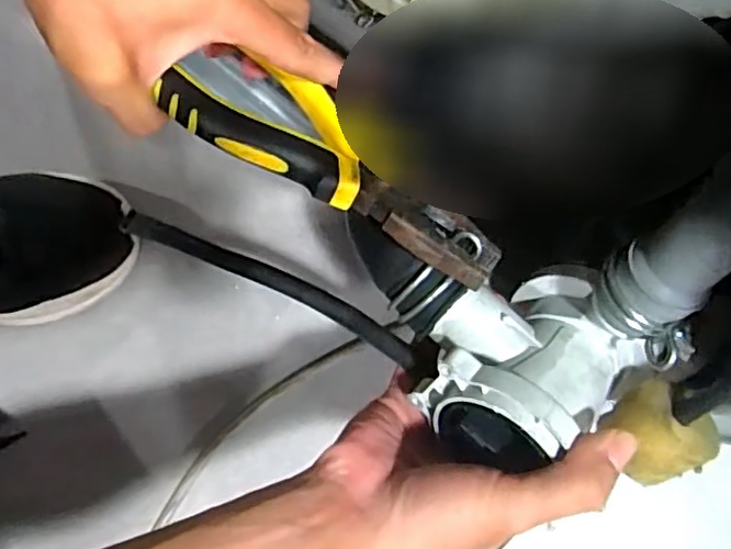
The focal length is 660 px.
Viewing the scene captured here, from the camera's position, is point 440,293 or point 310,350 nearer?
point 440,293

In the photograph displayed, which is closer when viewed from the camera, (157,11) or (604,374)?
(157,11)

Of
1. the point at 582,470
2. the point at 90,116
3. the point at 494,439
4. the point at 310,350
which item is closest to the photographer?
the point at 582,470

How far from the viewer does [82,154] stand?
0.50m

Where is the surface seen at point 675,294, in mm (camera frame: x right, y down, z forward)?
(116, 8, 247)

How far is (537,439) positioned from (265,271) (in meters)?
0.16

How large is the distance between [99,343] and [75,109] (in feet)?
0.60

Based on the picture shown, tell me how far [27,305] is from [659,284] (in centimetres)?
38.8

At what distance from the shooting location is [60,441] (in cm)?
46.1

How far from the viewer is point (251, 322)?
46.2 cm

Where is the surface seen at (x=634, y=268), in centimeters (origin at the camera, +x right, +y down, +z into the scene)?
(10.4, -0.2, 25.4)

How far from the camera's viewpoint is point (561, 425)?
0.25m

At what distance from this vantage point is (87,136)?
50.5 centimetres

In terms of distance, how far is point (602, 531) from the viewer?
0.44 metres

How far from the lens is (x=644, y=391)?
275mm

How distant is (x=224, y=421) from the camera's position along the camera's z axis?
458 mm

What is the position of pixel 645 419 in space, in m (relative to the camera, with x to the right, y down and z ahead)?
(0.114, 0.059, 0.268)

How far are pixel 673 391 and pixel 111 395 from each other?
36.0 centimetres

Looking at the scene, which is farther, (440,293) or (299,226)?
(299,226)

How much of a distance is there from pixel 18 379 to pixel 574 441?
15.26 inches

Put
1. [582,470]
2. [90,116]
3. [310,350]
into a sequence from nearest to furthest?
1. [582,470]
2. [310,350]
3. [90,116]

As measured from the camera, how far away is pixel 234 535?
24.3 centimetres

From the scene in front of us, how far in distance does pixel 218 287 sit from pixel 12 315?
139 millimetres
